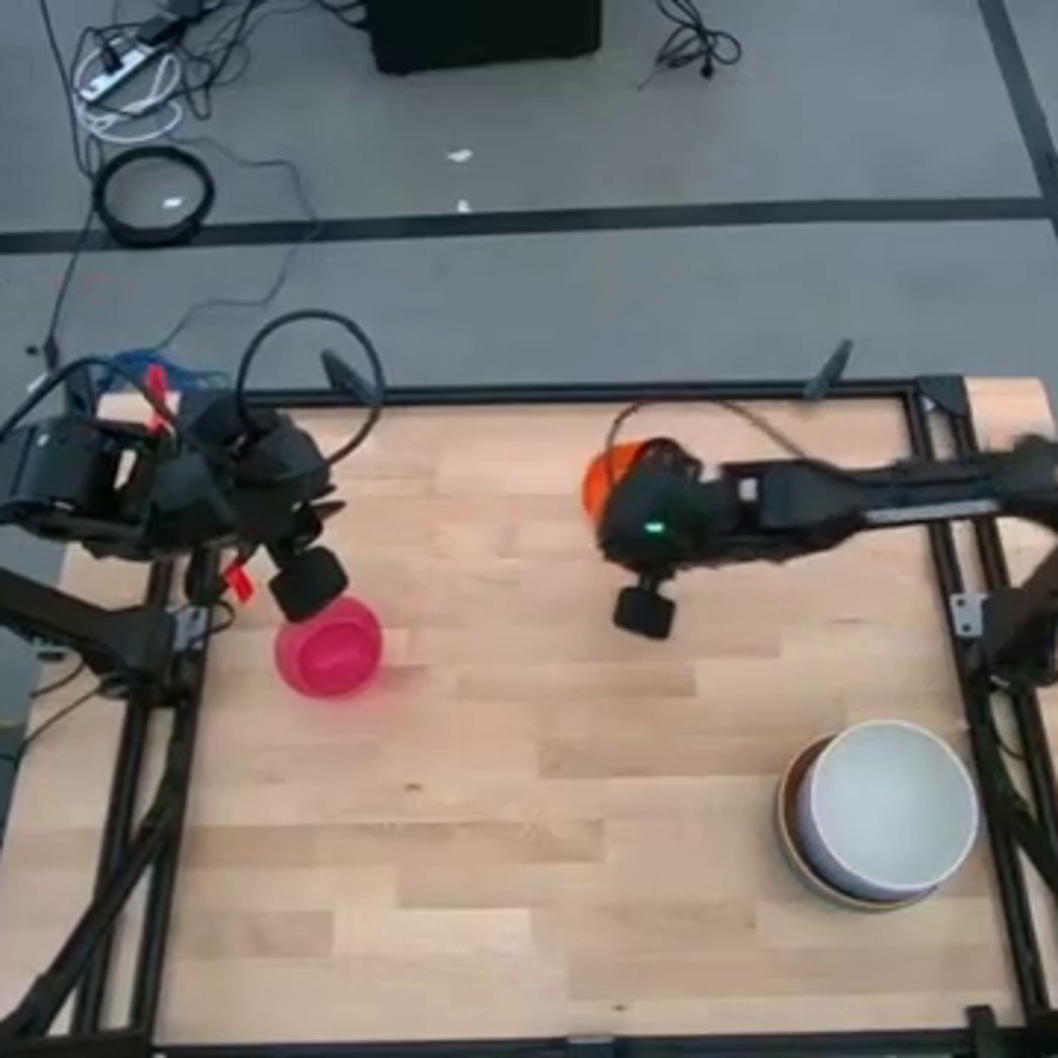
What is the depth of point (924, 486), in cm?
70.8
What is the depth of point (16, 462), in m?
0.588
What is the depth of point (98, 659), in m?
0.887
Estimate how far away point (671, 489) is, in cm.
75.6
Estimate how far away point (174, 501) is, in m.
0.604
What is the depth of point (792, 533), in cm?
74.9
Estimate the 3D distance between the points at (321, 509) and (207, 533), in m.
0.166
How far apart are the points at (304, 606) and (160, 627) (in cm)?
29.2
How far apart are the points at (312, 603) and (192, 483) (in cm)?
15.9
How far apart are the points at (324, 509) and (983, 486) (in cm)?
51.4
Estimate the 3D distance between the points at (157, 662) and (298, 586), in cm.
29.1
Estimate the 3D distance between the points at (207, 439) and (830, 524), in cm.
49.9
